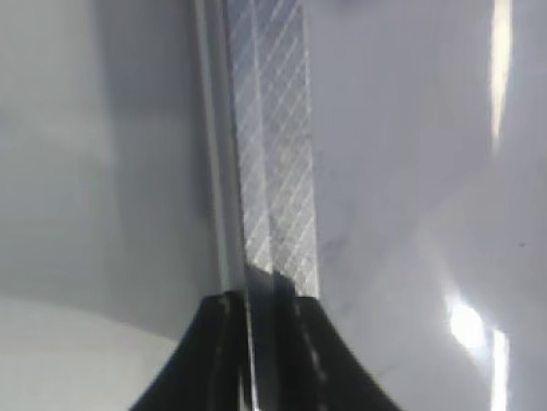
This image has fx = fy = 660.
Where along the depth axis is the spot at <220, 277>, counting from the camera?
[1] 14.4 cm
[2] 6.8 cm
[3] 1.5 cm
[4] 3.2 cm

1

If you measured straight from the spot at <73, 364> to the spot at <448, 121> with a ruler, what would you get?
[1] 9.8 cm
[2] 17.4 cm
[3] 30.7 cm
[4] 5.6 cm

1

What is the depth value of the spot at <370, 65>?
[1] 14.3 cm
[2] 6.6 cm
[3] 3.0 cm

1

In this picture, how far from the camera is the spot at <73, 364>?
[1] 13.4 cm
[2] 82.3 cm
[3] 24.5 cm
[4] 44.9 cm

1

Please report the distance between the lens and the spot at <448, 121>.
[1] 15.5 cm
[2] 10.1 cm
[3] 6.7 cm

1

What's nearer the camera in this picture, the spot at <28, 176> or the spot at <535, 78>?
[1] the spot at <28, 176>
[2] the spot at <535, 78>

1

